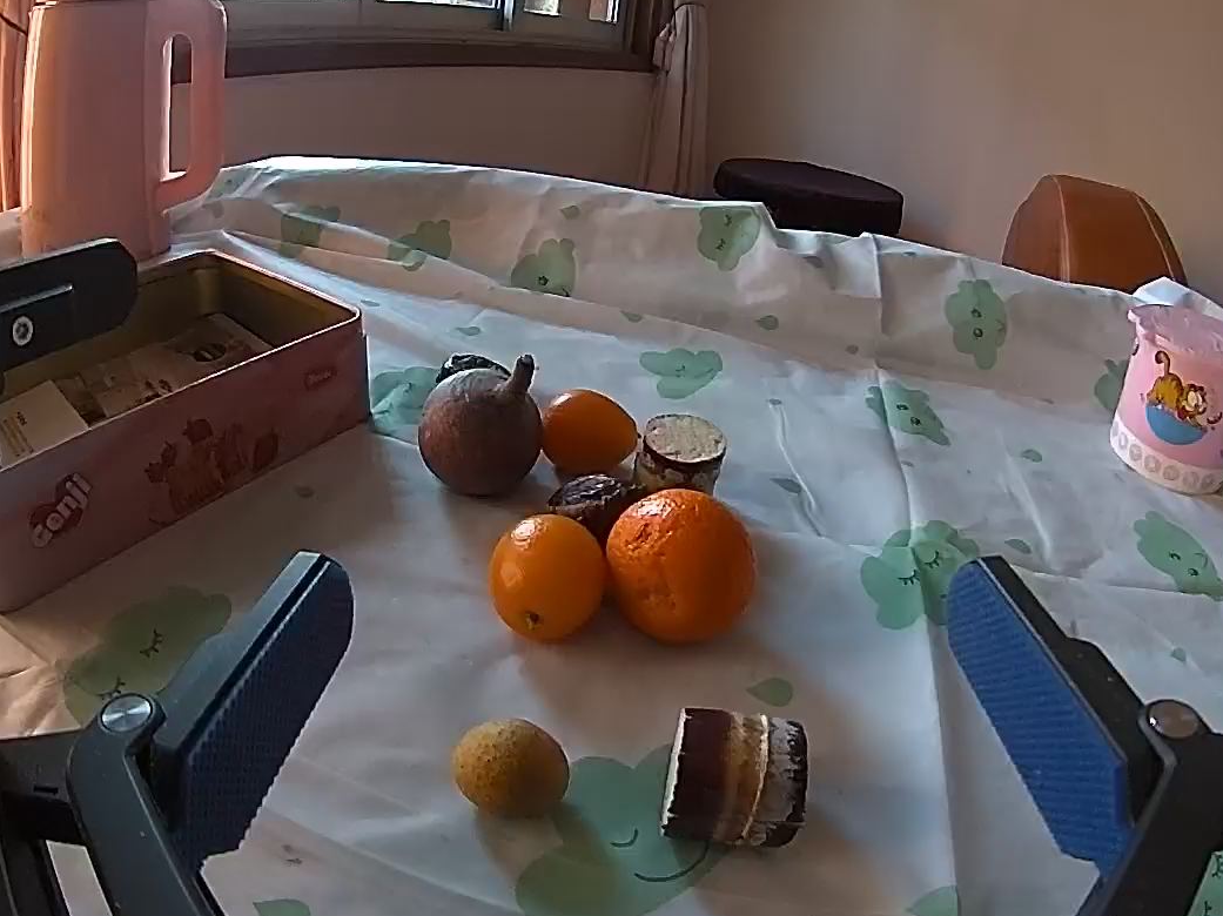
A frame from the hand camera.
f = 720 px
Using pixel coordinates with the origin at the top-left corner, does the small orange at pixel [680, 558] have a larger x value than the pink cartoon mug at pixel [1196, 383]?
no
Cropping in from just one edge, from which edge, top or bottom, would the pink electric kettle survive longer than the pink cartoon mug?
bottom
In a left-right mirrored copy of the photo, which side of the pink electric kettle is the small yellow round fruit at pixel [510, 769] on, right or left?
left
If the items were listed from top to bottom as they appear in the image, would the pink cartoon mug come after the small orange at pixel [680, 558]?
no
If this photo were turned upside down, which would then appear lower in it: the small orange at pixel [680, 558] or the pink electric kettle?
the pink electric kettle
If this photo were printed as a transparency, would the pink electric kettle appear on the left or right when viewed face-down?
right
